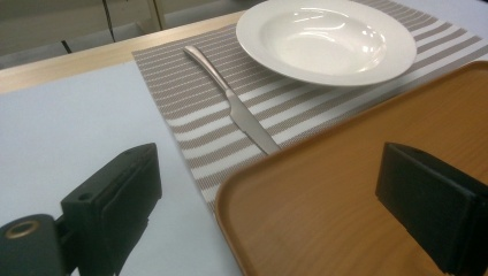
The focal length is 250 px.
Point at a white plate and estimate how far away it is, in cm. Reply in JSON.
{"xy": [329, 43], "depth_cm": 34.0}
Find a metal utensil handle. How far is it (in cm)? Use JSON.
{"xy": [190, 50], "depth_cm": 32.5}
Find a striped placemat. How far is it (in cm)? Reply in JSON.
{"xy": [297, 107], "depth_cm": 26.6}
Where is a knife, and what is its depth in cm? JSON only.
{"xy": [243, 117], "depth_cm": 25.4}
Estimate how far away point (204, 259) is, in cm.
17.2
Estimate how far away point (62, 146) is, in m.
0.23
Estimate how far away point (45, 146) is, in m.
0.23
